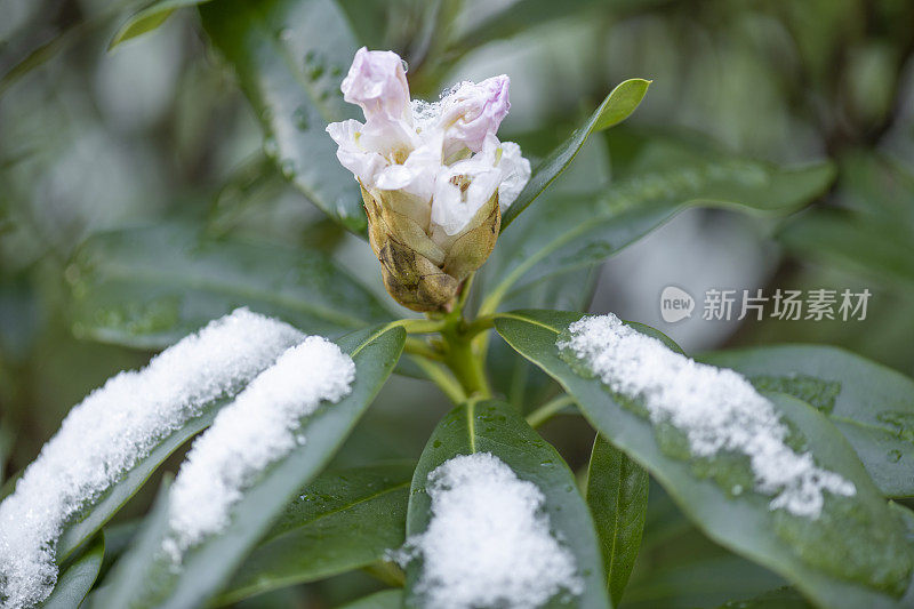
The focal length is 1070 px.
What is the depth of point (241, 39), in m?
0.229
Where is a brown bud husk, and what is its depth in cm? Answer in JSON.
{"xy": [425, 255], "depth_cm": 18.0}
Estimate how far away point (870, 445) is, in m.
0.187
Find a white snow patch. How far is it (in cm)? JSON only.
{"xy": [706, 410], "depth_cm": 15.8}
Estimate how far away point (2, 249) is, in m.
0.312
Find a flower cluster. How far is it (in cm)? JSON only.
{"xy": [427, 175], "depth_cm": 17.1}
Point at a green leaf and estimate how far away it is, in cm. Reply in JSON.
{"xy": [640, 208], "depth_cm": 23.5}
